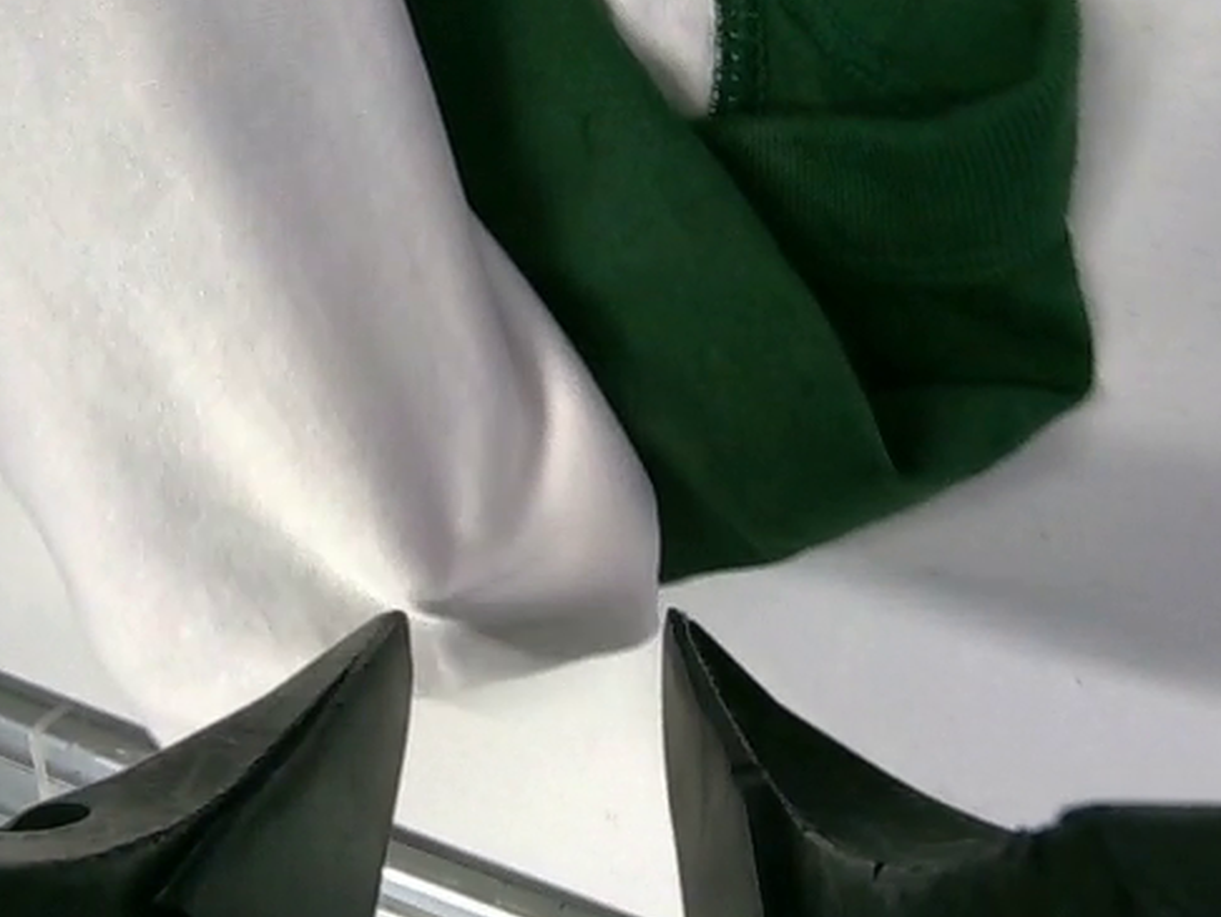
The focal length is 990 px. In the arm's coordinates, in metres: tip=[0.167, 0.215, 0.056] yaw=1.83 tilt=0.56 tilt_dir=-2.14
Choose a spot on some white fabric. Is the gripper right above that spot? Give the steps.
White fabric: pixel (141, 151)
Going straight down, the gripper lands at: (558, 609)
Offset right in the image ≈ -0.051 m
Offset up in the image ≈ 0.068 m
Image right, in the arm's axes = (cos(yaw), sin(yaw)) = (cos(1.83), sin(1.83)) = (-0.256, 0.967)
Image up, in the arm's axes = (-sin(yaw), cos(yaw)) = (-0.967, -0.256)
Move = offset right · image right + offset up · image up = -0.051 · (-0.256, 0.967) + 0.068 · (-0.967, -0.256) = (-0.053, -0.067) m
Target = tip + move = (0.167, 0.215) + (-0.053, -0.067) = (0.114, 0.148) m
Length of the move = √((-0.053)² + (-0.067)²) = 0.085 m
Lined up (within 0.02 m)? 0.085 ≥ 0.02, so no
